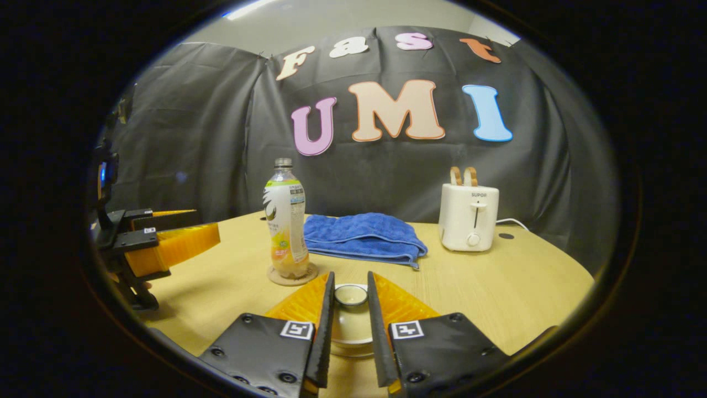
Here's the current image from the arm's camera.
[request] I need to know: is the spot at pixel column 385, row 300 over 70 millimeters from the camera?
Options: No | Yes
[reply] Yes
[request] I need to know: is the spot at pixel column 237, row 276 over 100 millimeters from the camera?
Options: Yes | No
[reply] Yes
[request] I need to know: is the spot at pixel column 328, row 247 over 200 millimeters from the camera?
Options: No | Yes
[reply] Yes
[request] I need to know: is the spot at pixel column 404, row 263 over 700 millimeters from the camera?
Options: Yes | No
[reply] No
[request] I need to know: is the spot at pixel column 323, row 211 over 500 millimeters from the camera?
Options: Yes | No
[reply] Yes
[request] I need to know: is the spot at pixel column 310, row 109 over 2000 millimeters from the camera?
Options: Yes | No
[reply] No
